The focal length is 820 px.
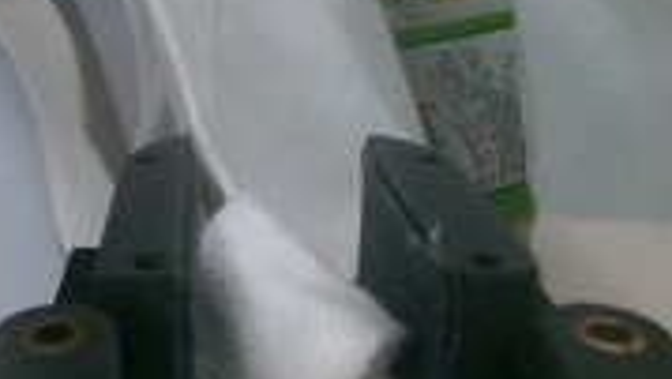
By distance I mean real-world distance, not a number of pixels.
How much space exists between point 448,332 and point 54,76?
0.20 meters

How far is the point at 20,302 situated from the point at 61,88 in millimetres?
68

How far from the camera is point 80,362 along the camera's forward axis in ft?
0.21

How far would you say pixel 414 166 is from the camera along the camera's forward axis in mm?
96

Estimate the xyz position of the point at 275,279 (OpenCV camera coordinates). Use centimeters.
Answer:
(-0.7, 0.9, 8.6)

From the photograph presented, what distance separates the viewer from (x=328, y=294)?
8.5cm

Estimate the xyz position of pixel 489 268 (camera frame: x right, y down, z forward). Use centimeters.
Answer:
(1.4, 0.7, 7.7)

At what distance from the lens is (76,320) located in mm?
68

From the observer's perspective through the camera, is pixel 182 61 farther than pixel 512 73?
No

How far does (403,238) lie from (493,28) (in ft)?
0.56

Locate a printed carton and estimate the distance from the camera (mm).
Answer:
(456,43), 238 mm

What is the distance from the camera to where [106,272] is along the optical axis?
7.3cm

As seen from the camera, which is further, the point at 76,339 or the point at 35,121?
the point at 35,121

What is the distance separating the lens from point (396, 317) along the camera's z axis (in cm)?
8.7

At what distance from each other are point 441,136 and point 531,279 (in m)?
0.14

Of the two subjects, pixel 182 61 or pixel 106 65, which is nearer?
pixel 182 61

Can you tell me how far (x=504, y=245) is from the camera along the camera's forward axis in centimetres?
7.9

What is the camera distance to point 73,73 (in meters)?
0.24
